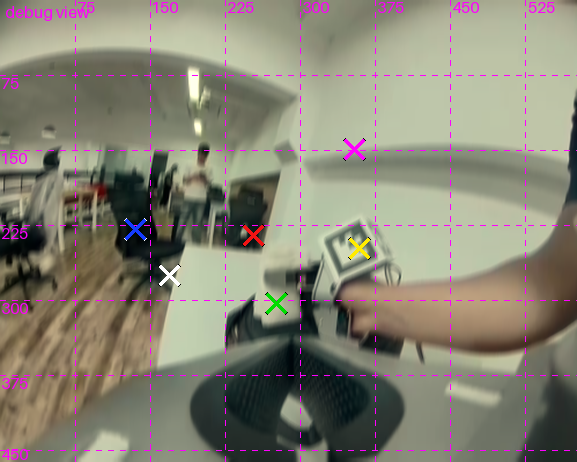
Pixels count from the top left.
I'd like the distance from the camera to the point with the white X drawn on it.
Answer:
Around 160.6cm
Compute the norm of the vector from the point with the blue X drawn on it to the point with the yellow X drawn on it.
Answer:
Around 195.8cm
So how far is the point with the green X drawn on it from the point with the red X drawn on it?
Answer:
Around 226.8cm
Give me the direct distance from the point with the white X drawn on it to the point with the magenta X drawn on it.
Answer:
Around 202.1cm
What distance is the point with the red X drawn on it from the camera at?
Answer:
Around 249.7cm
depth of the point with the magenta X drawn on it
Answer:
Around 106.8cm
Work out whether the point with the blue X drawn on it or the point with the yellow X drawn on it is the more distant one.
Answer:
The point with the blue X drawn on it
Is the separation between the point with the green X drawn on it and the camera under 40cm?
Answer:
Yes
